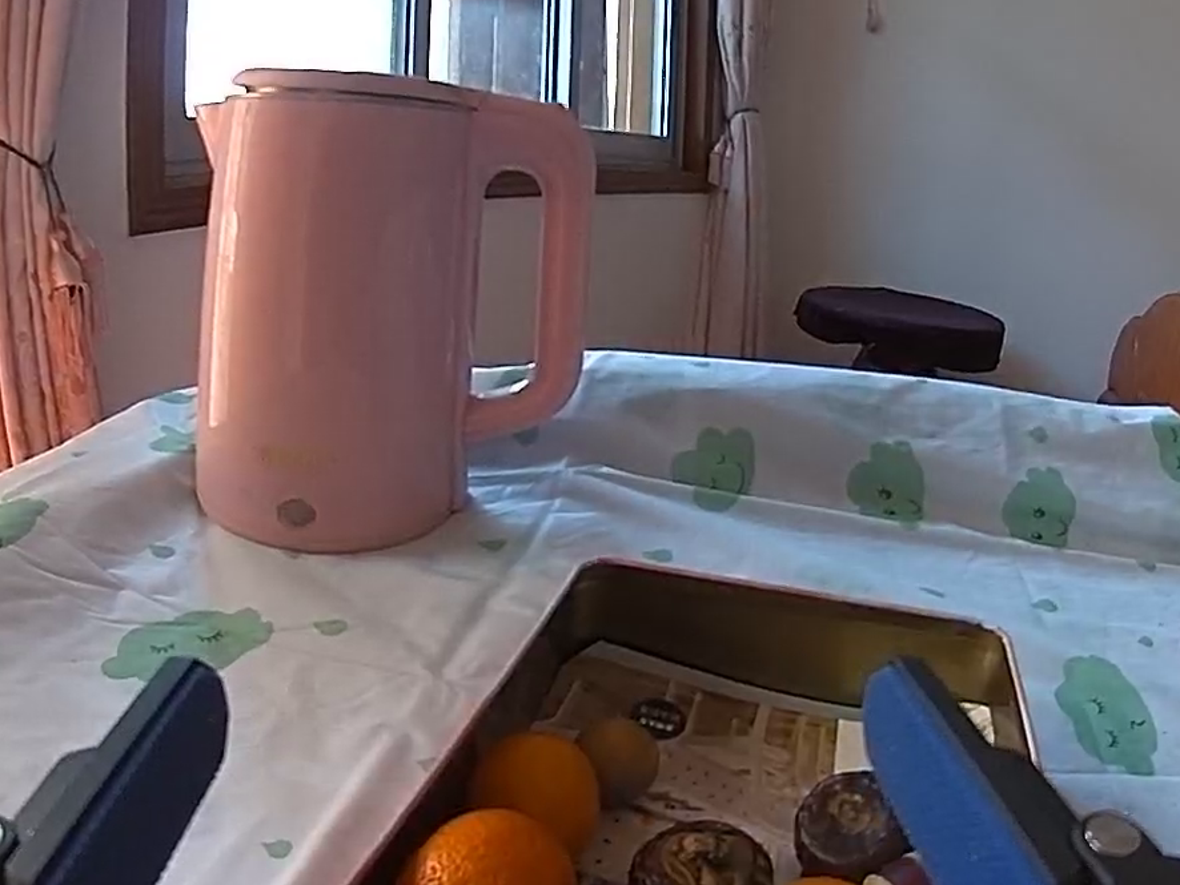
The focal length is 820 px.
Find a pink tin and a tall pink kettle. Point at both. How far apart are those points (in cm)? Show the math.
Pink tin: at (771, 606), depth ≈ 26.3 cm
Tall pink kettle: at (352, 325), depth ≈ 34.6 cm
Offset across the image ≈ 19.2 cm
Depth offset = 34.6 - 26.3 = 8.3 cm
Straight-line distance = sqrt(offset across the image^2 + depth offset^2) = sqrt(19.2^2 + 8.3^2) = 20.9 cm
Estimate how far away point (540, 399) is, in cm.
40.4
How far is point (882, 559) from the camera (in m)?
0.361
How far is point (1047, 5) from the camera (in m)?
1.873
